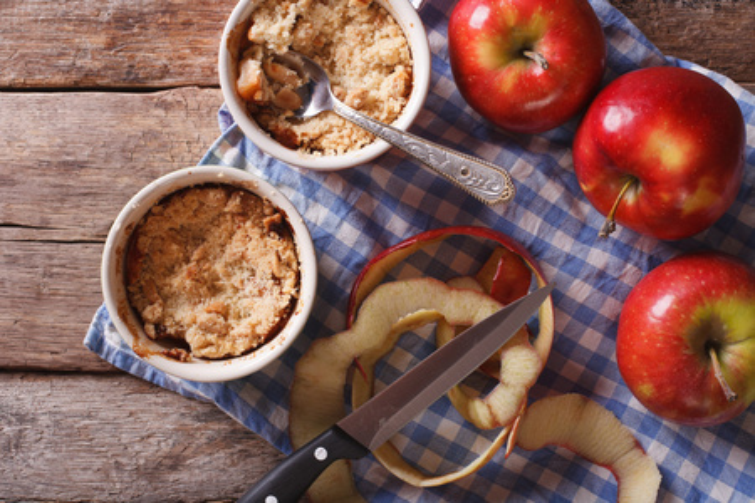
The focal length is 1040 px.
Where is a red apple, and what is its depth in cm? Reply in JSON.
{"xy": [661, 153], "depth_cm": 44.9}
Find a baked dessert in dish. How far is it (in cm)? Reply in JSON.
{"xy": [213, 272], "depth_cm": 47.3}
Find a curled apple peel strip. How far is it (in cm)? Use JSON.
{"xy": [514, 351], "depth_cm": 48.2}
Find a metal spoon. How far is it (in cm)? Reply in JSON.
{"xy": [408, 143], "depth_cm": 45.8}
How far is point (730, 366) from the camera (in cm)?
46.3
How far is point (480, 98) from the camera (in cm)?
47.9
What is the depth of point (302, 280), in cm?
46.8
